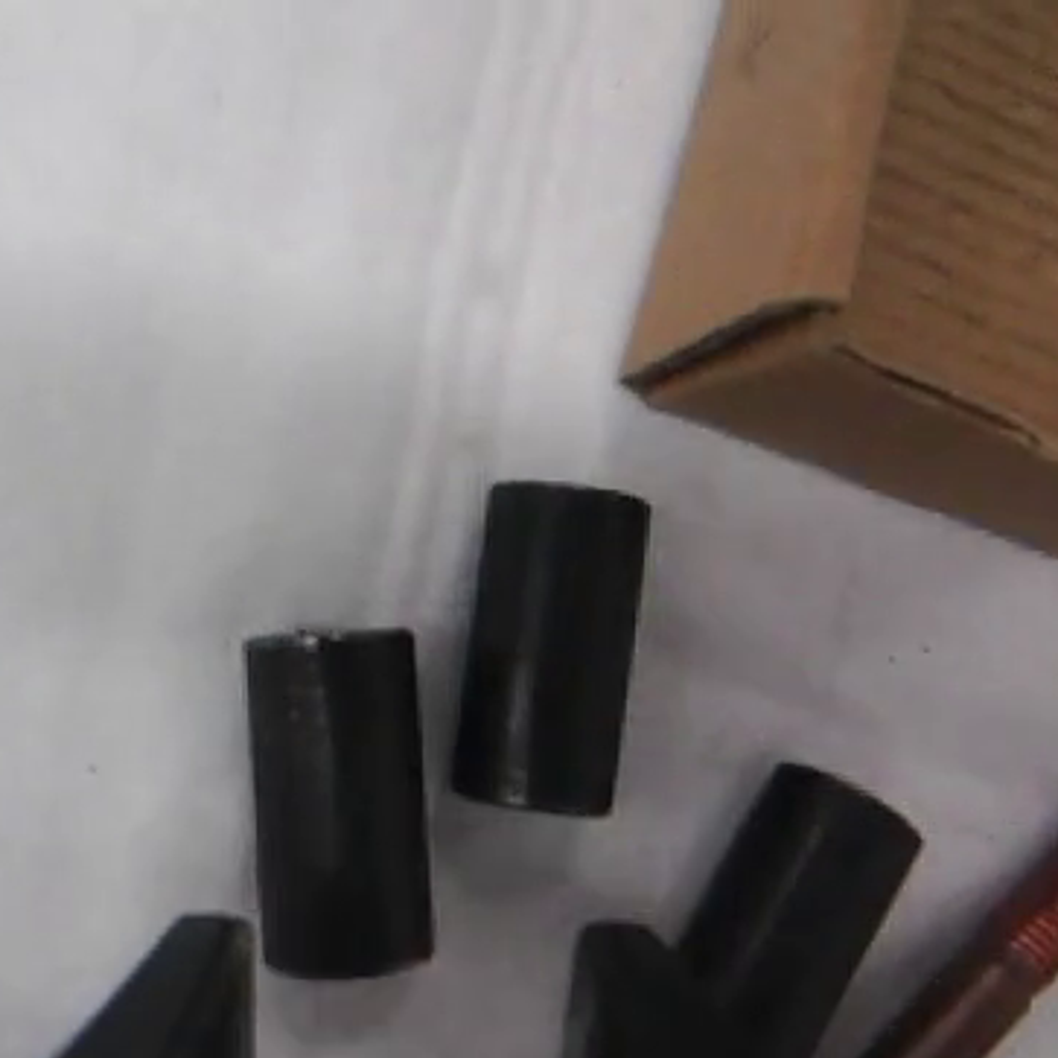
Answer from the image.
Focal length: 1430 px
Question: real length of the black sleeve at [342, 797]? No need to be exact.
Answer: Approximately 3 cm.

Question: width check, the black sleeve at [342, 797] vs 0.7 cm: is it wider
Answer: Yep.

